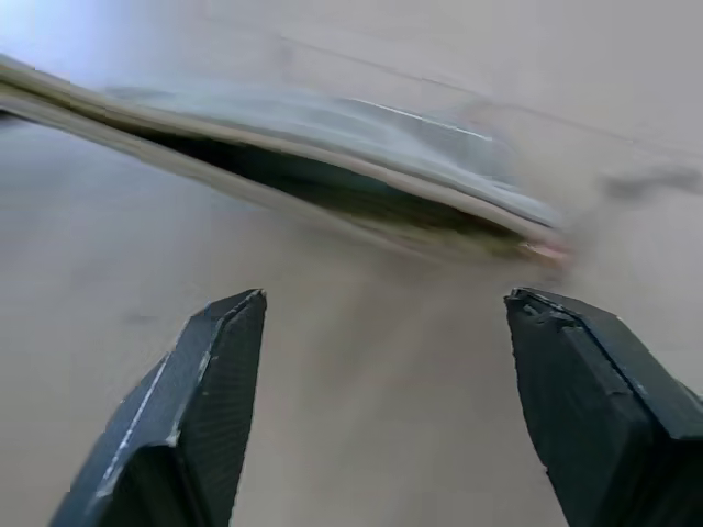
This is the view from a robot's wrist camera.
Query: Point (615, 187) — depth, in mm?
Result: I'd estimate 184 millimeters.
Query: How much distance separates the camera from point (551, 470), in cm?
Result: It's about 7.6 centimeters away.
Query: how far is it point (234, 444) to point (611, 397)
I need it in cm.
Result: Just about 5.9 centimeters.
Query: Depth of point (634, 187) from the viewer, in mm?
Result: Roughly 183 millimeters from the viewpoint.
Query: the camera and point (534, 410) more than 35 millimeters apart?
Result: Yes.
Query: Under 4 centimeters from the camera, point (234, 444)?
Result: No.
